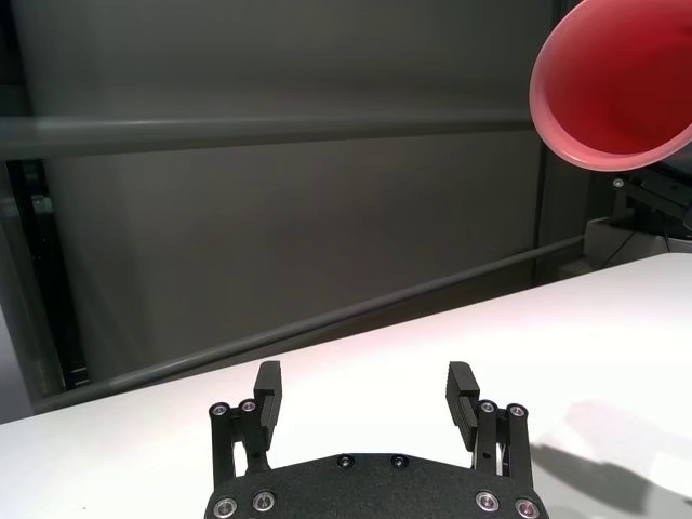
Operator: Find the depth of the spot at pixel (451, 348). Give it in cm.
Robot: 43.7
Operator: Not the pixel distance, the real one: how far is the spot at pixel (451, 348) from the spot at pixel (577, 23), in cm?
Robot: 32.9
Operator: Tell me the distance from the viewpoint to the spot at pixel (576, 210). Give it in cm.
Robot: 150.5
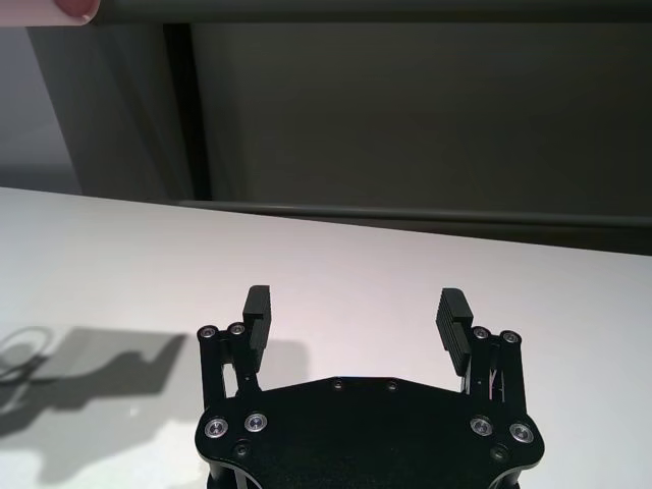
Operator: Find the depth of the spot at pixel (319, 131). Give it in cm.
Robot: 89.2
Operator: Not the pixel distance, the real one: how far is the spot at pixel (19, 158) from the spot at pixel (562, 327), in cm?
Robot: 74.6
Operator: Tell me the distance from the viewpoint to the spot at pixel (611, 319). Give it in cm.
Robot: 32.8
